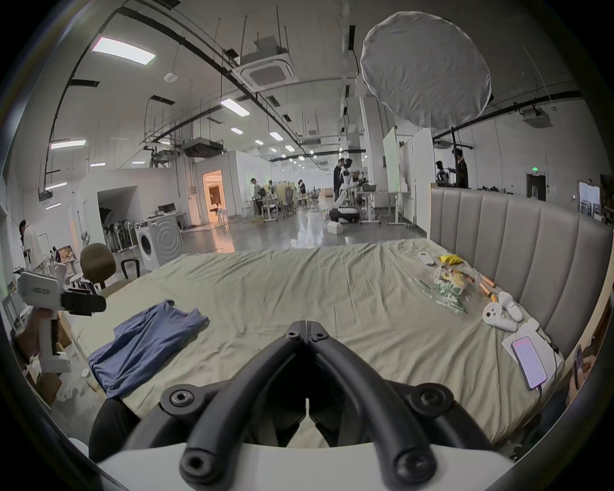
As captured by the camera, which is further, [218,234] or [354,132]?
[354,132]

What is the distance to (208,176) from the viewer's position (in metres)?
6.77

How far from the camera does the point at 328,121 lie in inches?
264.08

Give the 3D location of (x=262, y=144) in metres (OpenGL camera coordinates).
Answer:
(-1.959, 4.395, -6.939)

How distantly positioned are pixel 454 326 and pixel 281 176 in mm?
7531

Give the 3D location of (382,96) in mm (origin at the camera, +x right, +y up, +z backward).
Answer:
(512, 1017, -892)

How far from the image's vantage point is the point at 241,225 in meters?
5.61

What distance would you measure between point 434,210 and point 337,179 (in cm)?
374.7

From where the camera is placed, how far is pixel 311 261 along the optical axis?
3.104ft

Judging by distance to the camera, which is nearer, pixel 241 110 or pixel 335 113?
pixel 241 110

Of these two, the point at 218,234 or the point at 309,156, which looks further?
the point at 309,156

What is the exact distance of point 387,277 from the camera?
2.249 ft

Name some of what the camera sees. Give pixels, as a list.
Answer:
- lit phone (529, 362)
- headboard (518, 239)

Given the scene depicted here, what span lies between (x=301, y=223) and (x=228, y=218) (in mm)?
3804

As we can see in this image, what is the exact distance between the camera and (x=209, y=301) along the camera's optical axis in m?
0.63

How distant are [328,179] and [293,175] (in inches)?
56.55

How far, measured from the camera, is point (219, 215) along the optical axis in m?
6.36

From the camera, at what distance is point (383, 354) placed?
350 millimetres
